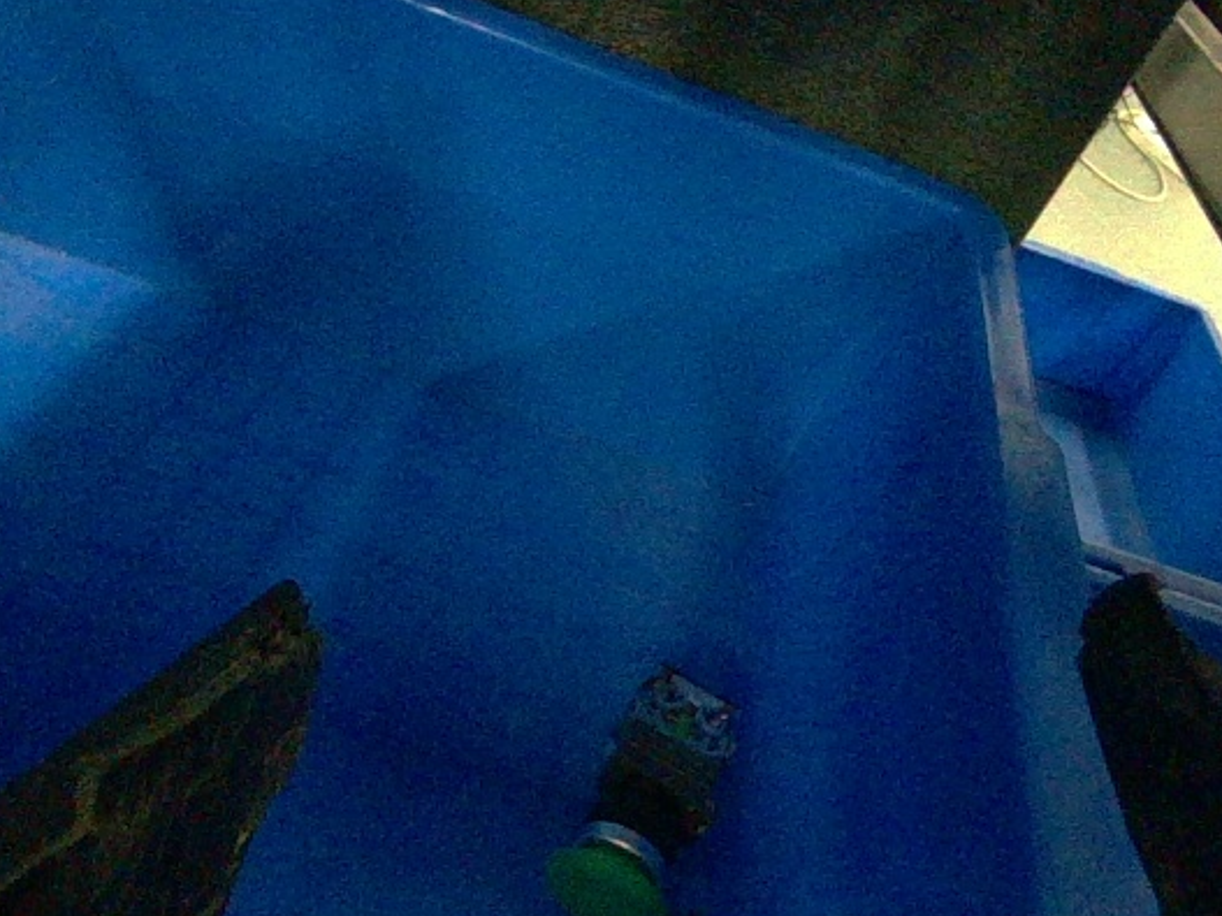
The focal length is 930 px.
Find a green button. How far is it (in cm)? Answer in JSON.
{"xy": [645, 817], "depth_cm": 27.2}
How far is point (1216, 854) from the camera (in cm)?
7.8
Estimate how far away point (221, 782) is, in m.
0.08
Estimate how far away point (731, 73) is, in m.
0.30
